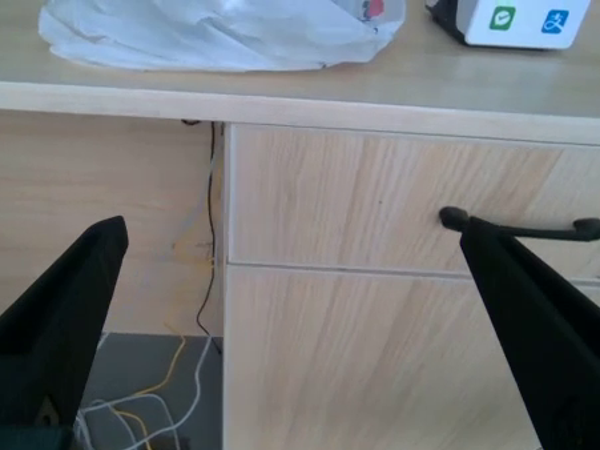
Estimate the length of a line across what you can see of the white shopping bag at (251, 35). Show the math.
True size ≈ 25.4 cm
Opposite edges: (41, 35), (394, 35)
Apparent size = 394 − 41 = 353 px
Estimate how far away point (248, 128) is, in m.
0.314
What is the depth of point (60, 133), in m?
0.891
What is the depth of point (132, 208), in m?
1.014
